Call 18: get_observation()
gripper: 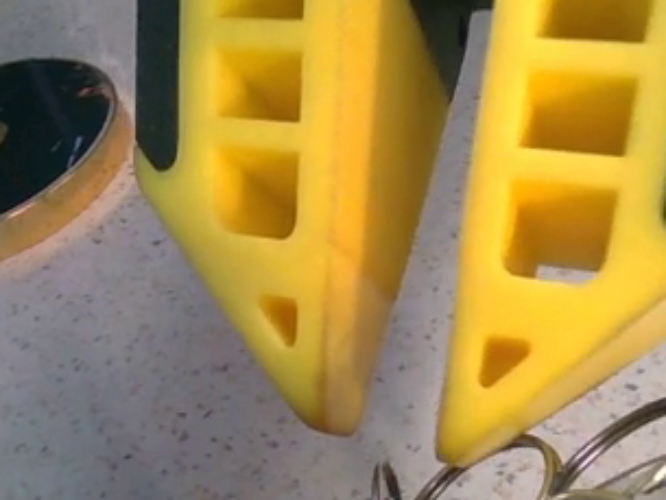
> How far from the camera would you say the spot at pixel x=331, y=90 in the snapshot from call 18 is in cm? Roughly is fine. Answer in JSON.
{"answer_cm": 9}
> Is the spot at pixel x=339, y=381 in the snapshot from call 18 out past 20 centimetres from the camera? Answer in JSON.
{"answer": false}
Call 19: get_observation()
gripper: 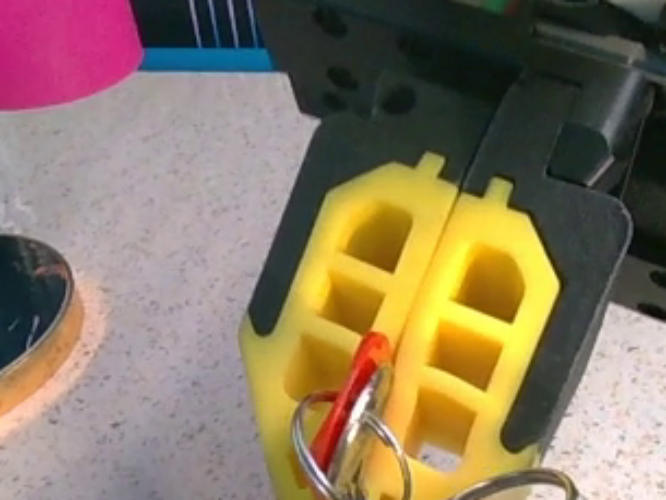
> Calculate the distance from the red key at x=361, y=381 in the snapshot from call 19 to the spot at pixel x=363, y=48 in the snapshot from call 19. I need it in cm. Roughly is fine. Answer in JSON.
{"answer_cm": 6}
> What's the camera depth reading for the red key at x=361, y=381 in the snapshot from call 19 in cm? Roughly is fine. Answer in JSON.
{"answer_cm": 12}
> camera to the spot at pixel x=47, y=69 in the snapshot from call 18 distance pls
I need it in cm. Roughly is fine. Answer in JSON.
{"answer_cm": 48}
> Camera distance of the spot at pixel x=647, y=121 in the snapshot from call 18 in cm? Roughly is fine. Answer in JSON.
{"answer_cm": 8}
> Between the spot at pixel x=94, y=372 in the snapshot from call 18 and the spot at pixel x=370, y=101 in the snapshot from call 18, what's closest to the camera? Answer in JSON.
{"answer": "spot at pixel x=370, y=101 in the snapshot from call 18"}
